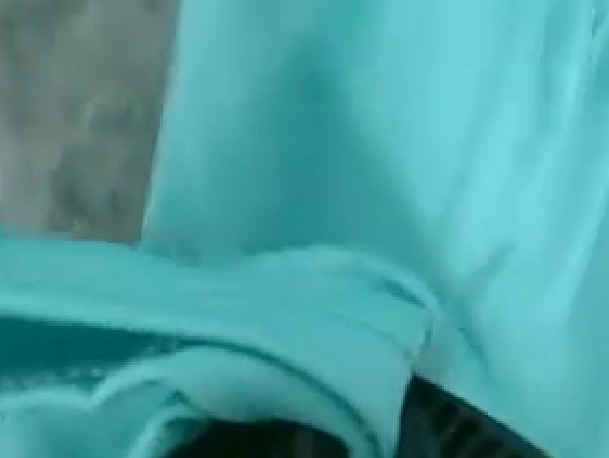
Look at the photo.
Say the depth of point 560,313.
A) 9.1 cm B) 4.7 cm C) 17.6 cm D) 34.1 cm
Answer: C)
What's the camera's distance to point 391,161?
A) 32.5 cm B) 17.2 cm
Answer: B)
If you measured from the camera, would the teal shirt at 549,46 or point 284,404 be closer?
A) the teal shirt at 549,46 B) point 284,404
Answer: B)
How much distance separates the camera from point 59,96?
A) 20.2 cm B) 7.6 cm C) 12.4 cm
Answer: A)
From where this photo was taken, how far away is point 484,1?
A) 91.2 cm B) 16.1 cm C) 51.2 cm D) 28.7 cm
Answer: B)
